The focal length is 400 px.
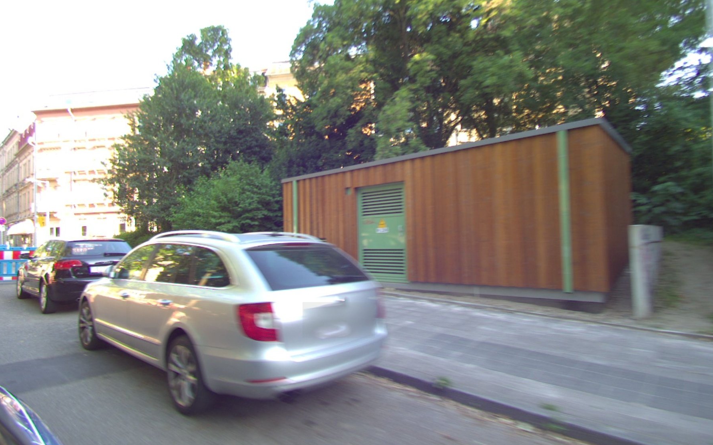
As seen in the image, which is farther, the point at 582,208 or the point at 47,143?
the point at 47,143

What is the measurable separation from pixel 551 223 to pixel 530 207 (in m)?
0.44

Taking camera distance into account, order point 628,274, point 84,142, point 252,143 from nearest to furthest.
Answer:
point 628,274, point 252,143, point 84,142

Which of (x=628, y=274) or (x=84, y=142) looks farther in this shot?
(x=84, y=142)

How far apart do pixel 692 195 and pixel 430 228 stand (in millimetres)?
7220

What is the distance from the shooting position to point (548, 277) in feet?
22.8

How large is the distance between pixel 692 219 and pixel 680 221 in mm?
1374

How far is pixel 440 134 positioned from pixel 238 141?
9.97 metres

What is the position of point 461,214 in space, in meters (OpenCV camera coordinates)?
(2.09, -0.16, 8.00)

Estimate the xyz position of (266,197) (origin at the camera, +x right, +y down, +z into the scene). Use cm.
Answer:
(-301, -80, 1321)

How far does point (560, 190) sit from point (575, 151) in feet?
2.20

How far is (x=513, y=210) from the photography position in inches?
290

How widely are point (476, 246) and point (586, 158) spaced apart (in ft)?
7.76

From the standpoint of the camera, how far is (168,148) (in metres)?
16.5

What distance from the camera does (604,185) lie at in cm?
645

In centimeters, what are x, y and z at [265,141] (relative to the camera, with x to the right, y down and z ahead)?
(-464, -402, 2021)

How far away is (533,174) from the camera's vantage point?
7124 millimetres

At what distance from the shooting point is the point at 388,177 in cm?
918

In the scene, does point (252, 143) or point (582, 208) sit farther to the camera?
point (252, 143)

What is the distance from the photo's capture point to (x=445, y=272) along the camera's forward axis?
26.9 ft

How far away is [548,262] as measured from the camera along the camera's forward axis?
694 cm

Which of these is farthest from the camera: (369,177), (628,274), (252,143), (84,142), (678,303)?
(84,142)

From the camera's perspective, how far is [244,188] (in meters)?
13.8
